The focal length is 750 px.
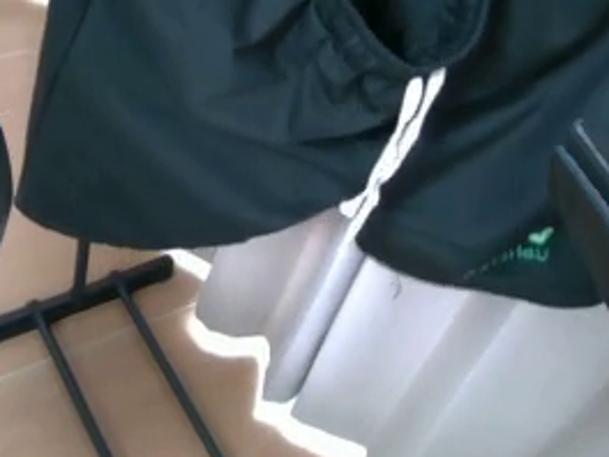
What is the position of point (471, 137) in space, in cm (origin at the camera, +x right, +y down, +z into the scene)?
(13.5, -7.5, 62.4)

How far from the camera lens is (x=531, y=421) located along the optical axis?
94.3cm

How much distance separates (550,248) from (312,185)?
21.9cm

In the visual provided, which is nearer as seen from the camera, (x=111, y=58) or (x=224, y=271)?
(x=111, y=58)

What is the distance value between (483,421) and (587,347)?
20.7 centimetres

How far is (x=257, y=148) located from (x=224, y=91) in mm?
64

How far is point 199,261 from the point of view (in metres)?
1.55

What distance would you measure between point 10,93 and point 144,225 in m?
1.16

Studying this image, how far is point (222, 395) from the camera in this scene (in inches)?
54.43

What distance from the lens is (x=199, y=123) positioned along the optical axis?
0.60 meters

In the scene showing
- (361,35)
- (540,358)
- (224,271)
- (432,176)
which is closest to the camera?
(361,35)

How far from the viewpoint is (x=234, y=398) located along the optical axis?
54.53 inches

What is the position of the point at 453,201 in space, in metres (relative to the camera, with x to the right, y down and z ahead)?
(0.127, -0.024, 0.664)

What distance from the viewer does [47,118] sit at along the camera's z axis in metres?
0.63

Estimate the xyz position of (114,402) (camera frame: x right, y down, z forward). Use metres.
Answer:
(-0.342, 0.311, 1.324)

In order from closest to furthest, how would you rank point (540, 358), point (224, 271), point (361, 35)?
point (361, 35), point (540, 358), point (224, 271)

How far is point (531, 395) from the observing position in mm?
915

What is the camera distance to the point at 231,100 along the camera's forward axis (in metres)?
0.57

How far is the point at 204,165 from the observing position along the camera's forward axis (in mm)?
632

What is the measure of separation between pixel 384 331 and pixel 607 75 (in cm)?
59.3

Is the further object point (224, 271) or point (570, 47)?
point (224, 271)

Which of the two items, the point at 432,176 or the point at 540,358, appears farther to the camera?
the point at 540,358

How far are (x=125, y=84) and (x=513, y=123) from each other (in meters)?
0.31
